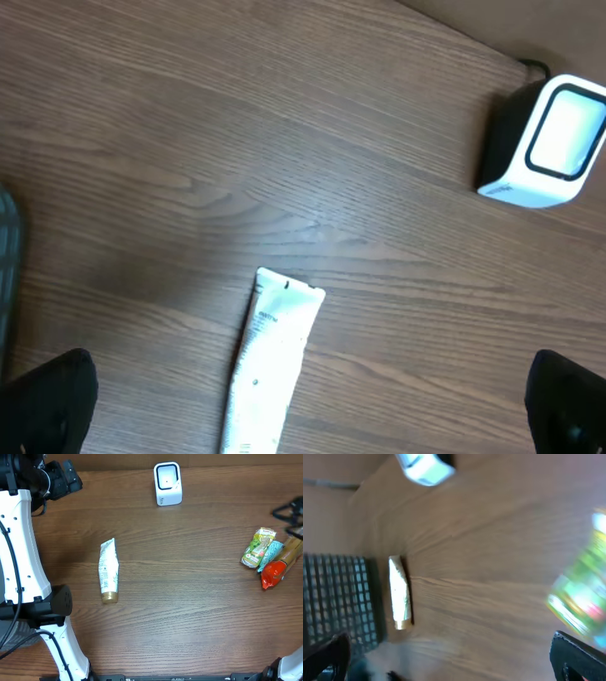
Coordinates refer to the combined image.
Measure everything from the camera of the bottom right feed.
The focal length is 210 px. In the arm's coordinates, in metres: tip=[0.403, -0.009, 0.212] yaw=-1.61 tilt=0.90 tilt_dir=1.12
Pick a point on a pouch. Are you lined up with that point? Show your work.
Pouch: pixel (594, 589)
Going straight down, the gripper lands at: (579, 589)
Offset right in the picture ≈ 0.014 m
Offset up in the picture ≈ 0.003 m
Picture right, in the arm's axes = (cos(yaw), sin(yaw)) = (cos(-1.61), sin(-1.61)) = (-0.039, -0.999)
Picture up, in the arm's axes = (-sin(yaw), cos(yaw)) = (0.999, -0.039)
Move = offset right · picture right + offset up · picture up = 0.014 · (-0.039, -0.999) + 0.003 · (0.999, -0.039) = (0.002, -0.014) m
Goal = tip + move = (0.403, -0.009) + (0.002, -0.014) = (0.405, -0.023) m
Distance to move = √(0.002² + (-0.014)²) = 0.014 m
Lined up (within 0.02 m)? 0.014 < 0.02, so yes
